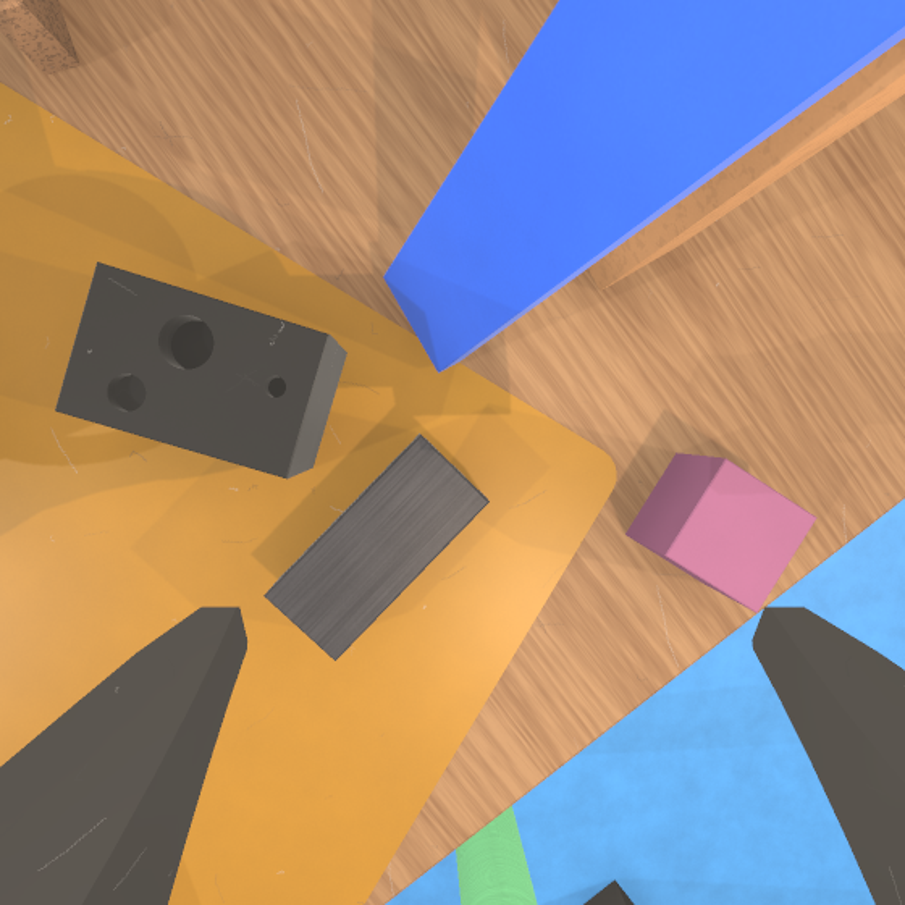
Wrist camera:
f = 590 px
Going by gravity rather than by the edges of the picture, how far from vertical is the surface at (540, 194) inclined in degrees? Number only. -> 21
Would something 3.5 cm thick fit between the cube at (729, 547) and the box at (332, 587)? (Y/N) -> Y
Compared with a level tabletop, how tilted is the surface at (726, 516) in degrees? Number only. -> 0
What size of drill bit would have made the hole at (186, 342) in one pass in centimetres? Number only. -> 1.6
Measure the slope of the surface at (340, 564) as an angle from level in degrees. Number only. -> 0
